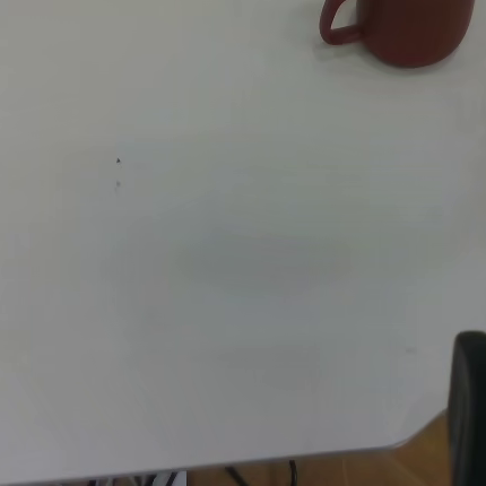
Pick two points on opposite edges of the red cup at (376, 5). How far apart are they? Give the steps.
Real size ≈ 11.5 cm
Endpoints: (324, 5), (473, 5)
Size in pixels = 473 - 324 = 149 px
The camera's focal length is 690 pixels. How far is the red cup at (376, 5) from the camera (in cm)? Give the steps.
Distance = focal length * real size / size in pixels = 690 * 11.5 / 149 = 53.3 cm
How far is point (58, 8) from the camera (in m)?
0.629
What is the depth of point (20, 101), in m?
0.585
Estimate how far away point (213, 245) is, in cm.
52.4
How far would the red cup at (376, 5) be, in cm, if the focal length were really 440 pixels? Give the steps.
Distance = focal length * real size / size in pixels = 440 * 11.5 / 149 = 34.0 cm
